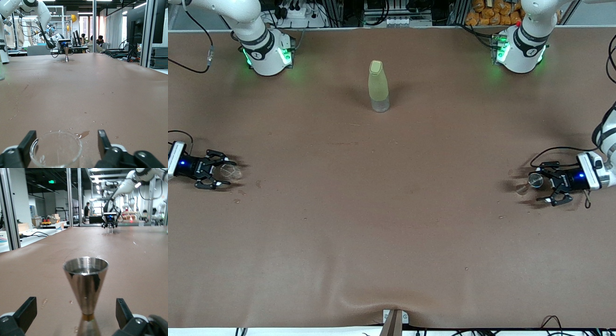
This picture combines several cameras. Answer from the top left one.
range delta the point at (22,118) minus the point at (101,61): -80.3 cm
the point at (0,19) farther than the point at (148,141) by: 74.7 cm
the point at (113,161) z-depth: 9.4 cm
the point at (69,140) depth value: 21.1 cm
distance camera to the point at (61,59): 122.8 cm
